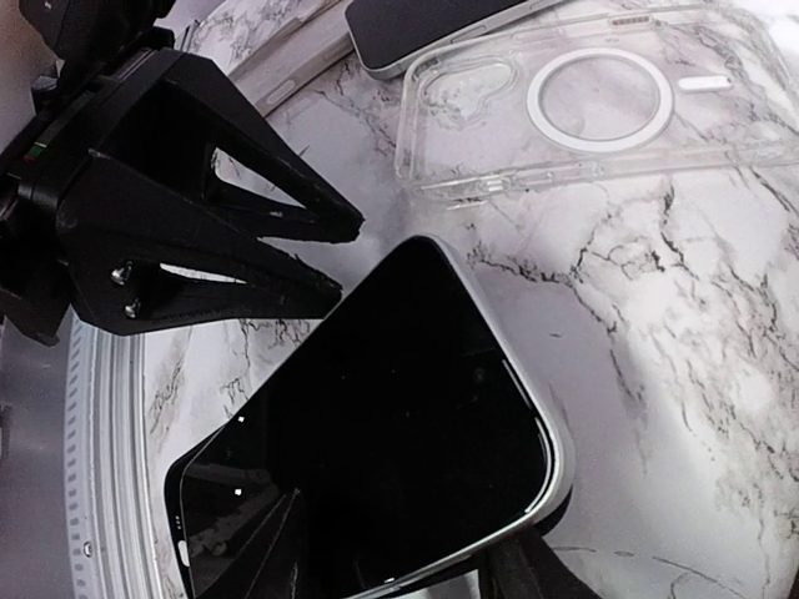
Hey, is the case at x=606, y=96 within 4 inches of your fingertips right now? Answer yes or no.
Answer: No
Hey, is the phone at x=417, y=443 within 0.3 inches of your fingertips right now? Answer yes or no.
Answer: No
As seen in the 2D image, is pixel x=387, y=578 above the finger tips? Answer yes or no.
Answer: No
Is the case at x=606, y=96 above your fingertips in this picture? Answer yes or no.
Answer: Yes
